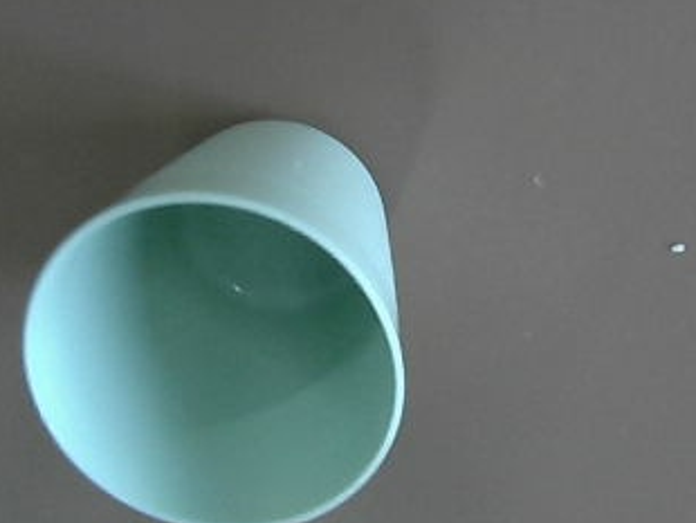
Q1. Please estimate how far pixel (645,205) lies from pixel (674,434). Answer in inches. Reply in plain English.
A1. approx 2.9 inches

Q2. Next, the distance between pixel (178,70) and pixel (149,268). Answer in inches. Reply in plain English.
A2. Just about 2.0 inches.

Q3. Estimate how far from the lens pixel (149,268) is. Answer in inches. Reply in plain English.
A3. The depth is 10.7 inches.

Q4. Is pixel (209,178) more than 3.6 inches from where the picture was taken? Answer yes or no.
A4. Yes.

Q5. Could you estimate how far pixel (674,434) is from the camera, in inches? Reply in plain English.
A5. I'd estimate 12.0 inches.

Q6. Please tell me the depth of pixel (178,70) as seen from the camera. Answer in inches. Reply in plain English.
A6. 10.8 inches.

